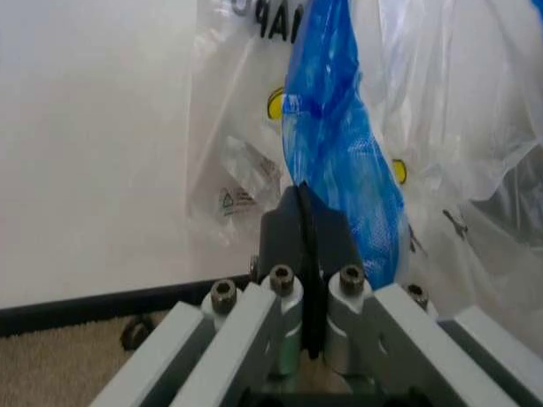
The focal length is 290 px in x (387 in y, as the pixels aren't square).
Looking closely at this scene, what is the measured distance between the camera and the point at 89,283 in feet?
1.608

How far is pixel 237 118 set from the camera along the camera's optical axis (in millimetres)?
375

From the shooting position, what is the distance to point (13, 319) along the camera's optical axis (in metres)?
0.474

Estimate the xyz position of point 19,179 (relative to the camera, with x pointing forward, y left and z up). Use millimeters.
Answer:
(371, 324, 24)

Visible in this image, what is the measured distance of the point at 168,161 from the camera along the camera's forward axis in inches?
16.62

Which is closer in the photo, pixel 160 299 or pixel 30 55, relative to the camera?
pixel 30 55

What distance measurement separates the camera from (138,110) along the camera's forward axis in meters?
0.374

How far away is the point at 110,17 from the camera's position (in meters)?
0.316

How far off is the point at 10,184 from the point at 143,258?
193mm

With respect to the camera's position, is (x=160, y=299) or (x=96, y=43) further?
(x=160, y=299)

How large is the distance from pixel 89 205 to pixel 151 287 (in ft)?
0.561

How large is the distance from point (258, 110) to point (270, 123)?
0.93 inches

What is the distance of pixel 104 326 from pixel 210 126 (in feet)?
1.211

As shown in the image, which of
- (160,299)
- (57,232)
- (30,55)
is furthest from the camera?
(160,299)

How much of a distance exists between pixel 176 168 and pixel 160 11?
163 millimetres

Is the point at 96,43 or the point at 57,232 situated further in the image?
the point at 57,232

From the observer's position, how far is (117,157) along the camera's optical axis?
1.298 feet

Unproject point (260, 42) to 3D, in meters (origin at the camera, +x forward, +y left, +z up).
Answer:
(0.344, 0.012, 0.144)

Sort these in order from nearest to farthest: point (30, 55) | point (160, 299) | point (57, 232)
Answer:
point (30, 55), point (57, 232), point (160, 299)

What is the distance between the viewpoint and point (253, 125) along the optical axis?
0.385 meters

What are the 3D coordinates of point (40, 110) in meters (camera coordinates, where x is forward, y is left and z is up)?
(0.339, 0.272, 0.083)

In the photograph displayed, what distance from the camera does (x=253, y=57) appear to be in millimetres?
349

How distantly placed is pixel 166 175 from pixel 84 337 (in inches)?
11.19
